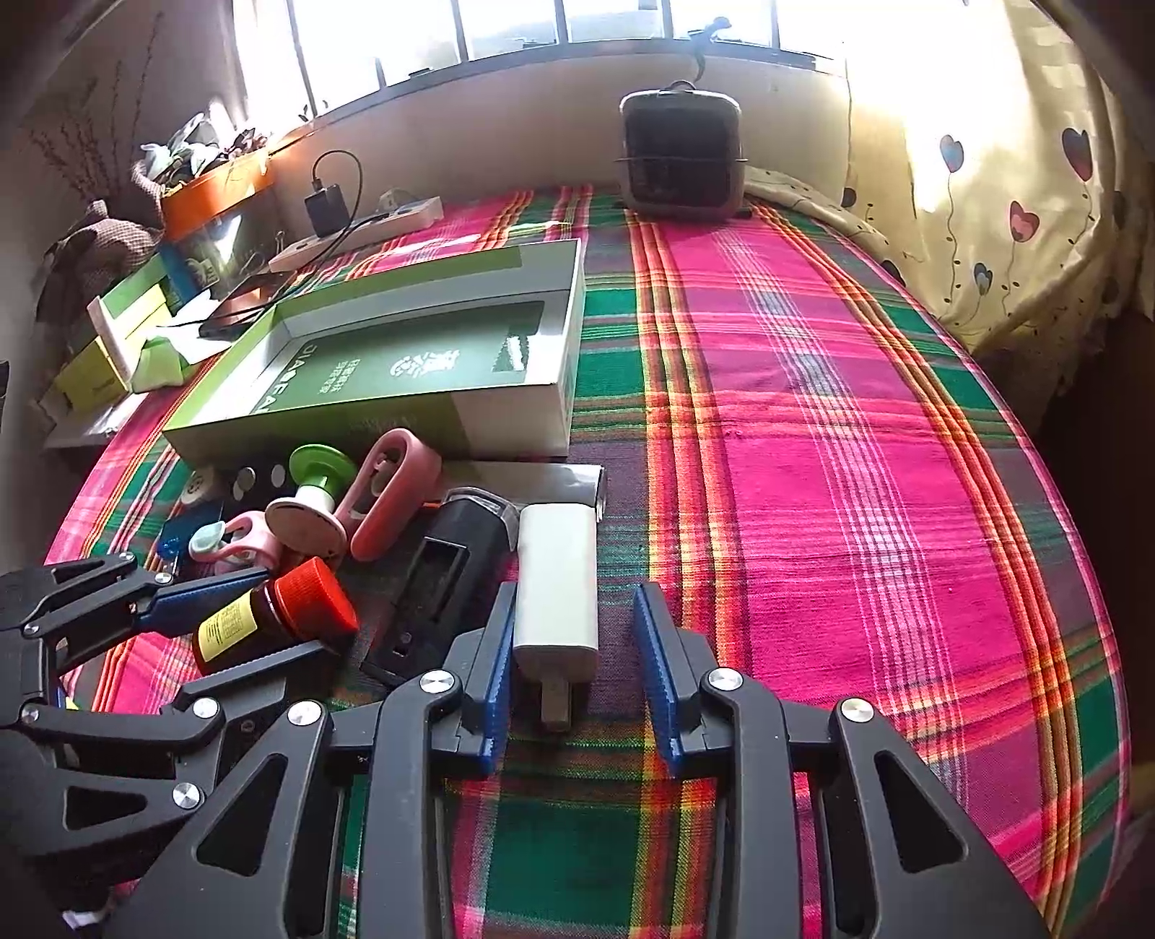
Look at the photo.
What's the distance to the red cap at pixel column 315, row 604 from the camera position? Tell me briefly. About 114mm from the camera.
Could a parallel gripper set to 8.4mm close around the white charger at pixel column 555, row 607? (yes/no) no
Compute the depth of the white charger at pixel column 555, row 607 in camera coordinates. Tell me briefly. It's roughly 99mm from the lens.
